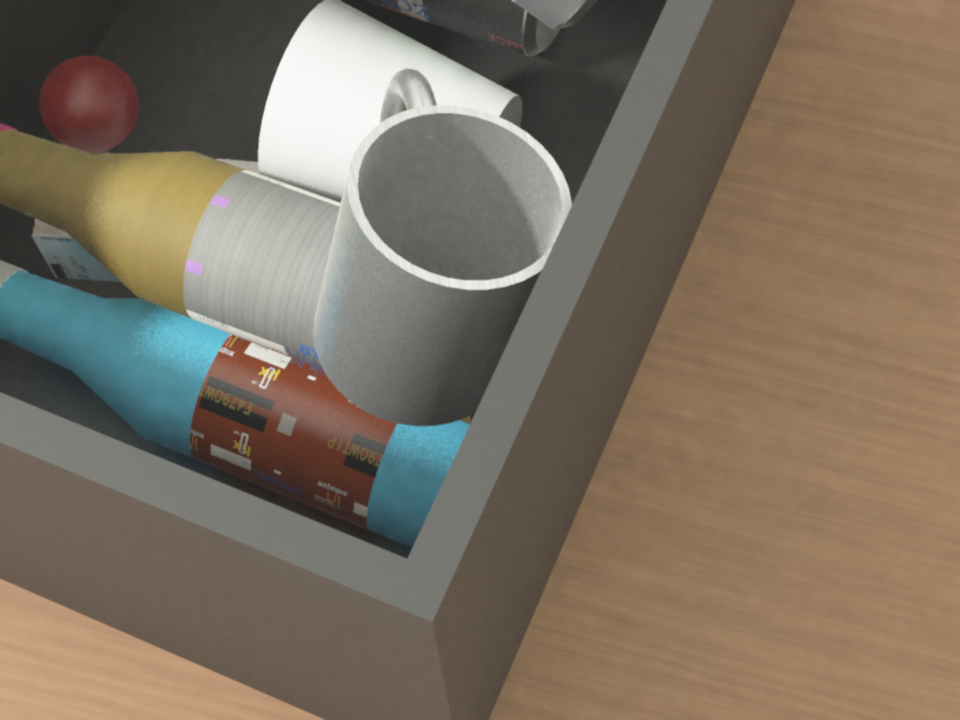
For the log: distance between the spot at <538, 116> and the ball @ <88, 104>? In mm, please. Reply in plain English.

Close to 198 mm.

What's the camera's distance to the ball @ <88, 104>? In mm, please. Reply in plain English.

654 mm from the camera.

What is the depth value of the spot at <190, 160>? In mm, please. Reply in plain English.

That's 603 mm.

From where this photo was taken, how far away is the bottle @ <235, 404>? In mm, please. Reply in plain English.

610 mm from the camera.

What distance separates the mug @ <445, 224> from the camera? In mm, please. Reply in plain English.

Somewhere near 546 mm.

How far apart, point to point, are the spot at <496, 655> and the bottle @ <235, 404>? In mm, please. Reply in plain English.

About 137 mm, straight-line.

